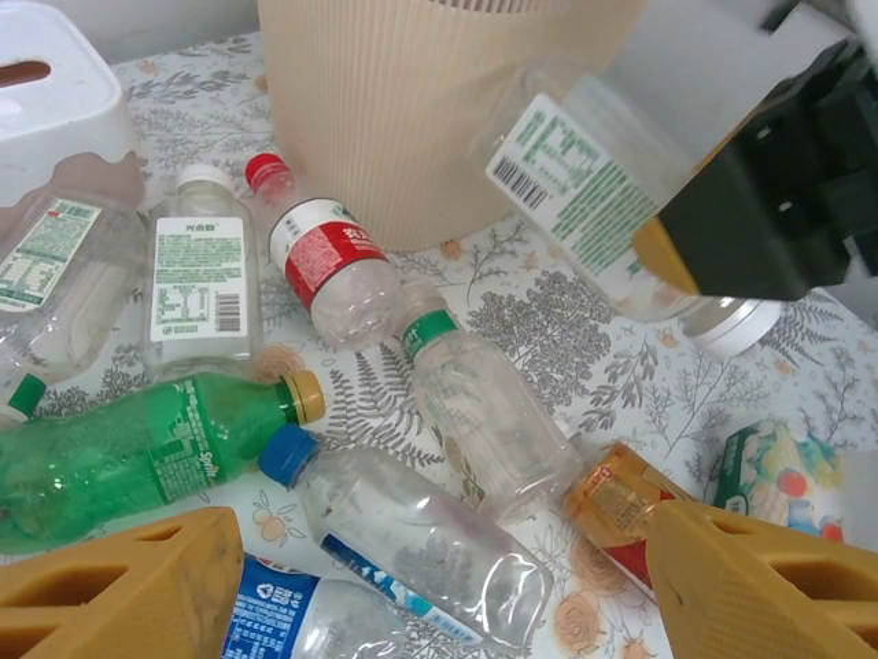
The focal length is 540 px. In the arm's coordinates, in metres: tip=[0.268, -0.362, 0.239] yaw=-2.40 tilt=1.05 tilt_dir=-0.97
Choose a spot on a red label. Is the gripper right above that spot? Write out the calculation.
Red label: pixel (334, 246)
Where the gripper would land: (354, 629)
Error right in the picture ~ -0.029 m
Error up in the picture ~ 0.201 m
Picture right, in the arm's axes = (cos(yaw), sin(yaw)) = (cos(-2.40), sin(-2.40)) = (-0.737, -0.675)
Picture up, in the arm's axes = (-sin(yaw), cos(yaw)) = (0.675, -0.737)
Move = error right * picture right + error up * picture up = -0.029 * (-0.737, -0.675) + 0.201 * (0.675, -0.737) = (0.157, -0.129) m
Target = tip + move = (0.268, -0.362) + (0.157, -0.129) = (0.425, -0.491) m
Distance to move = sqrt(0.157**2 + (-0.129)**2) = 0.203 m
Lined up (within 0.02 m)? 0.203 >= 0.02, so no
